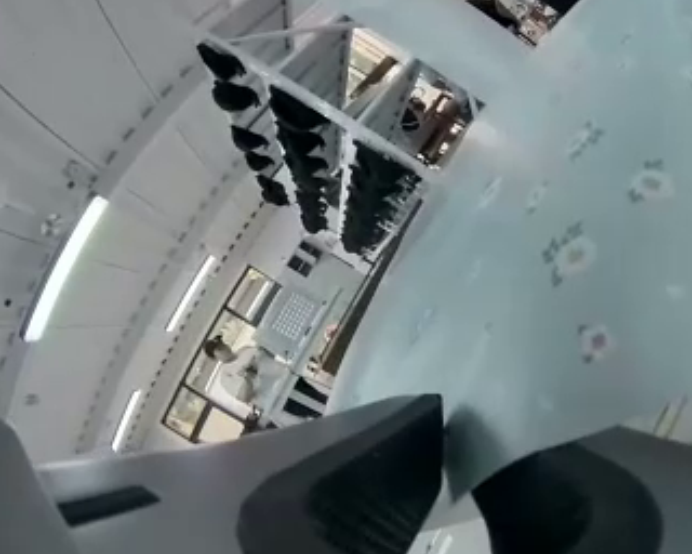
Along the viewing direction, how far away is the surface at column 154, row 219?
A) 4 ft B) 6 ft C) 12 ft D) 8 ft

C

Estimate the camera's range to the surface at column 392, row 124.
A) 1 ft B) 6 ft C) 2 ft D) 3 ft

B

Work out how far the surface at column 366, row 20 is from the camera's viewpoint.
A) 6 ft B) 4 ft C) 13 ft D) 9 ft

B

